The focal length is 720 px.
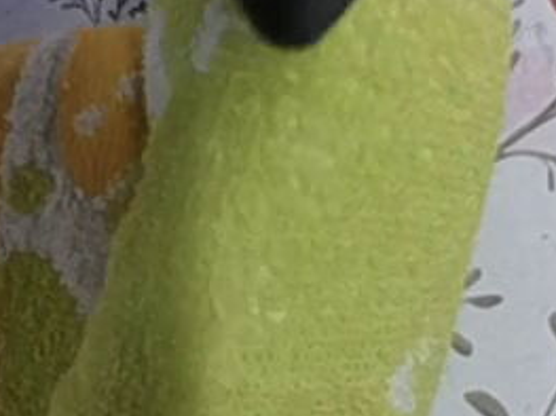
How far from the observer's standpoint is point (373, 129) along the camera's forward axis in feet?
0.22

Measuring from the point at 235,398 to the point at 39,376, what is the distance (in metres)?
0.04

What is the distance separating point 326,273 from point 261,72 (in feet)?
0.07

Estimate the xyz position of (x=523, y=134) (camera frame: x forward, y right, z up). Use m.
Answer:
(0.110, 0.039, 0.012)

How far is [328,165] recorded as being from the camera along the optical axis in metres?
0.07

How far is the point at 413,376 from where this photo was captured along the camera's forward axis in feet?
0.26

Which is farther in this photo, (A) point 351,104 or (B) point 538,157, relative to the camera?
(B) point 538,157

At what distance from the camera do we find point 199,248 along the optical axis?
69 mm

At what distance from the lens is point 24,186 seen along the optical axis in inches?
3.77

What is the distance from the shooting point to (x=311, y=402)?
0.07 metres

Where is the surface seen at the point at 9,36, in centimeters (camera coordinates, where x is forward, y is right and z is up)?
(13.2, -5.3, 3.3)

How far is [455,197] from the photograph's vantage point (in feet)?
0.24

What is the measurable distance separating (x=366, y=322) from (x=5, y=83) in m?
0.06

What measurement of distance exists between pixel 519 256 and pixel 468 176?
43mm

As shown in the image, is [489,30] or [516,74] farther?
[516,74]

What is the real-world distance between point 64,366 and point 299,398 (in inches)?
1.46

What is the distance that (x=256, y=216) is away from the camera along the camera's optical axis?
0.223 ft

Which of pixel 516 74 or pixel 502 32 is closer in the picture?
pixel 502 32

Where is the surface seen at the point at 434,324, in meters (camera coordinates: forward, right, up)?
(0.076, 0.017, -0.013)

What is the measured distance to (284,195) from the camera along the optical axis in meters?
0.07
